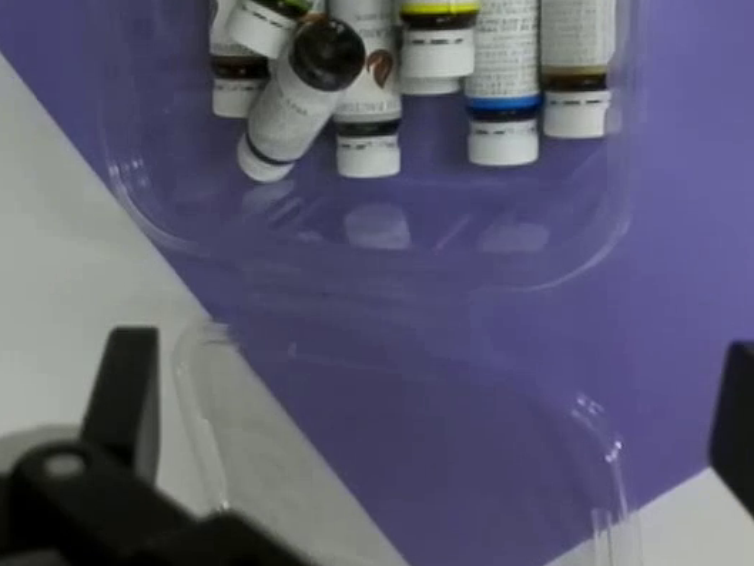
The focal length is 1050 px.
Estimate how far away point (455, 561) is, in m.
0.407
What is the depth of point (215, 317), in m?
0.439
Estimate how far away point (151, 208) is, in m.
0.443
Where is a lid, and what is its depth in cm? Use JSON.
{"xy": [505, 139], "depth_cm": 33.0}
